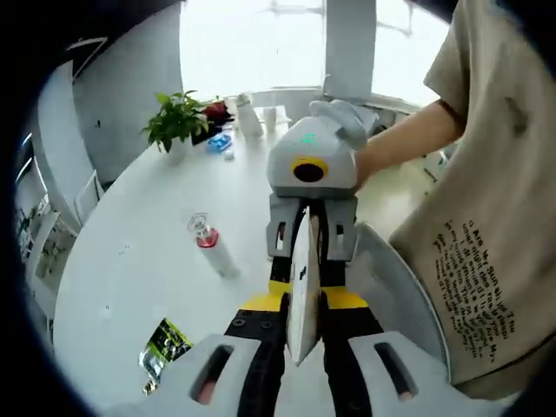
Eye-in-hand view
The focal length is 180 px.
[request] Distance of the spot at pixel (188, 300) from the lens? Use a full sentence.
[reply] From the look of it, the spot at pixel (188, 300) is 12.7 inches from the camera.
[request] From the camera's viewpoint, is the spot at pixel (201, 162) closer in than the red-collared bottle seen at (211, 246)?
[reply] No
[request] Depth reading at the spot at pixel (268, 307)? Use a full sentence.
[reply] The camera depth at the spot at pixel (268, 307) is 3.6 inches.
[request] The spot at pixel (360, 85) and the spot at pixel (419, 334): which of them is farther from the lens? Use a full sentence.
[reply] Between the spot at pixel (419, 334) and the spot at pixel (360, 85), the one that lies farther from the camera is the spot at pixel (360, 85).
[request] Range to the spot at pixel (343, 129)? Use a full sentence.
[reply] In this image, the depth of the spot at pixel (343, 129) is roughly 5.3 inches.
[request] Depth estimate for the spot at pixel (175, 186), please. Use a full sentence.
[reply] The spot at pixel (175, 186) is at a depth of 24.7 inches.
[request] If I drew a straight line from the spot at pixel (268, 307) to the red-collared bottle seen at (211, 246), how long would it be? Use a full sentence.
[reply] The Euclidean distance from the spot at pixel (268, 307) to the red-collared bottle seen at (211, 246) measures 9.3 inches.
